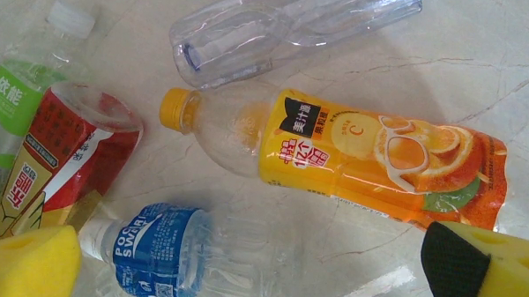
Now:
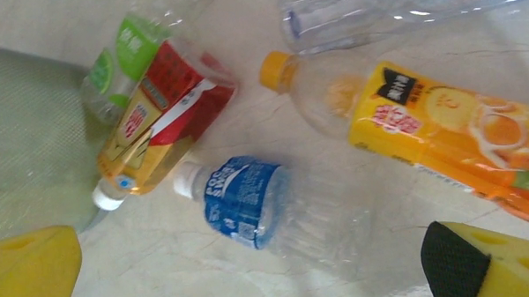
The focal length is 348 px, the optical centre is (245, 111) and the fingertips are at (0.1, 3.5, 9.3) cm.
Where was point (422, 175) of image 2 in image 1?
[341, 203]
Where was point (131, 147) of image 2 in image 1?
[22, 217]
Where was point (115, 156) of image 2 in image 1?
[4, 229]
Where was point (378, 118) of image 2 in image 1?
[286, 154]
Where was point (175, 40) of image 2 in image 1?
[62, 86]
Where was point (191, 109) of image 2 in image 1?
[88, 163]
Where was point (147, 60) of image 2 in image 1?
[31, 112]
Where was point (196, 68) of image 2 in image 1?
[87, 117]
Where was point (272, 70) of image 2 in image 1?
[172, 111]
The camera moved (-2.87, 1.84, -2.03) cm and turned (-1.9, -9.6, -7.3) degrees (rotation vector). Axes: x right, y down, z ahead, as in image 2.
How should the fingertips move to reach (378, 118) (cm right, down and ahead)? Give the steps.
Match in image 1: (286, 154)
Lens distortion: small
Without the rotation = (286, 154) rotated by (1.9, 9.6, 7.3) degrees = (341, 152)
Disparity in x = 341 - 378 = -37 px
Pixels from centre = 341 - 245 = 96 px
Depth = (focal length * move right - pixels from centre * move ahead) / disparity = (348 * (-2.87) - 96 * (-2.03)) / (-37) = (-998.76 - (-194.88)) / (-37) = -803.88 / (-37) = 21.7 cm
Right of the camera = (x - centre x) * depth / focal length = (378 - 245) * 21.7 / 348 = 8.3 cm
Down from the camera = (y - centre y) * depth / focal length = (118 - 111) * 21.7 / 348 = 0.4 cm
From the fingertips = (right, down, depth) - fingertips = (8.3, 0.4, 21.7) - (0.1, 3.5, 9.3) = (8.2, -3.1, 12.4) cm
Would closing now pinch that exact spot? no
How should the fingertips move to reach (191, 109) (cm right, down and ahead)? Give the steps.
Match in image 1: (88, 163)
Lens distortion: small
Without the rotation = (88, 163) rotated by (1.9, 9.6, 7.3) degrees = (150, 133)
Disparity in x = 150 - 191 = -41 px
Pixels from centre = 150 - 245 = -95 px
Depth = (focal length * move right - pixels from centre * move ahead) / disparity = (348 * (-2.87) - (-95) * (-2.03)) / (-41) = (-998.76 - 192.85) / (-41) = -1191.61 / (-41) = 29.1 cm
Right of the camera = (x - centre x) * depth / focal length = (191 - 245) * 29.1 / 348 = -4.5 cm
Down from the camera = (y - centre y) * depth / focal length = (109 - 111) * 29.1 / 348 = -0.2 cm
From the fingertips = (right, down, depth) - fingertips = (-4.5, -0.2, 29.1) - (0.1, 3.5, 9.3) = (-4.6, -3.7, 19.8) cm
Would closing now pinch that exact spot? no
